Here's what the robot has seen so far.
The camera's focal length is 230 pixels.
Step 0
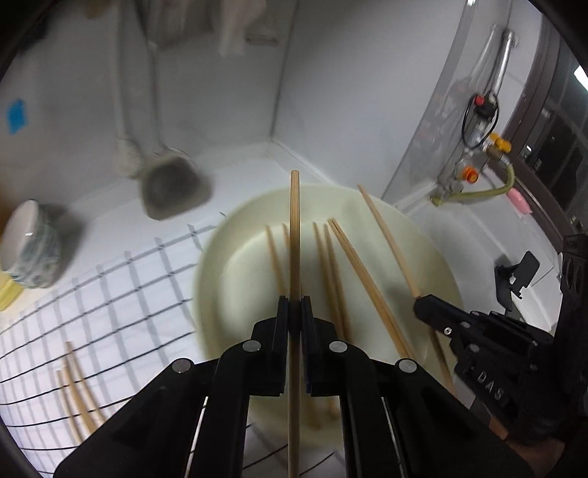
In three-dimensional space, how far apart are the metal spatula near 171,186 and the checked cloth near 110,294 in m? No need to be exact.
0.17 metres
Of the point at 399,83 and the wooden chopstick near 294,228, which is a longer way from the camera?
the point at 399,83
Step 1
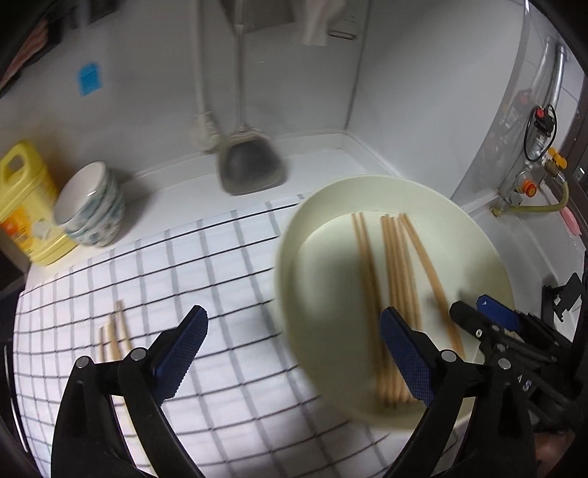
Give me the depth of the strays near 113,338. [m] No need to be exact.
0.19 metres
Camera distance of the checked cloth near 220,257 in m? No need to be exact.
0.27 metres
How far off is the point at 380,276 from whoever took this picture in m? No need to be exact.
0.24 metres
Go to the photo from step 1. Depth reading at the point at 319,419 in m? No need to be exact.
0.17 metres
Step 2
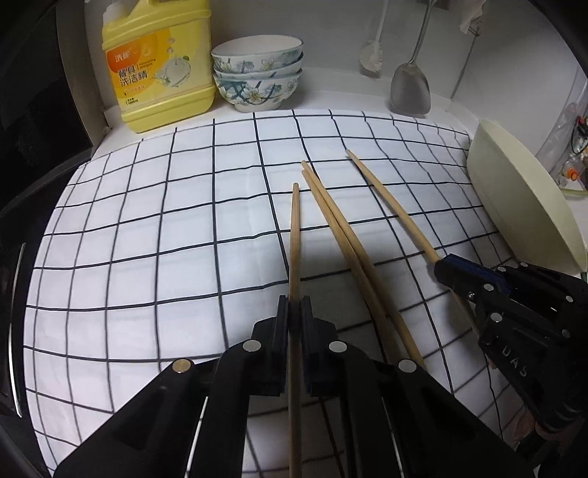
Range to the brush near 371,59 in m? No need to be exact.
0.28 metres
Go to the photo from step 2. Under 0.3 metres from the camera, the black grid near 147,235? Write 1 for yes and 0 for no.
1
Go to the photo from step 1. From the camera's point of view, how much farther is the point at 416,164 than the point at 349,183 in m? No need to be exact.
0.04 metres
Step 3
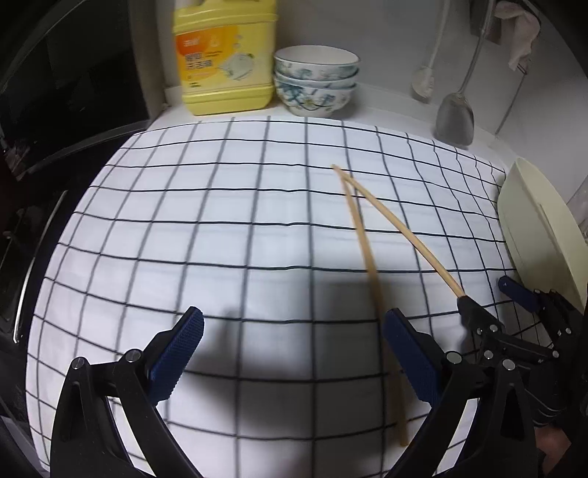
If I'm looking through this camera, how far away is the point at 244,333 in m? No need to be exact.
0.13 metres
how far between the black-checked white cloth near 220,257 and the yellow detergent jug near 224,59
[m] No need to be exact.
0.26 metres
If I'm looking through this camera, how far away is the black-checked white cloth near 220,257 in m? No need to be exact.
0.16 metres
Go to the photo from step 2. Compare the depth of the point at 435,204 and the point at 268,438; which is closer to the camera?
the point at 268,438
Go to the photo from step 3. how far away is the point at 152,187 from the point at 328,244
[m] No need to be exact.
0.19 metres
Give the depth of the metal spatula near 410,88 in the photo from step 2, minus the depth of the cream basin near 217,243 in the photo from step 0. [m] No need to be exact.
0.06 metres
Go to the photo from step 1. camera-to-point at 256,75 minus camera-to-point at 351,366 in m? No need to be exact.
0.09 metres
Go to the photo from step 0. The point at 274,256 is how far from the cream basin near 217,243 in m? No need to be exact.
0.08 metres
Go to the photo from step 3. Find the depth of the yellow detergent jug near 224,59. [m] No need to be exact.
0.21 metres
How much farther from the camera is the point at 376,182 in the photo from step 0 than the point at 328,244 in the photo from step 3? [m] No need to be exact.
0.12 metres
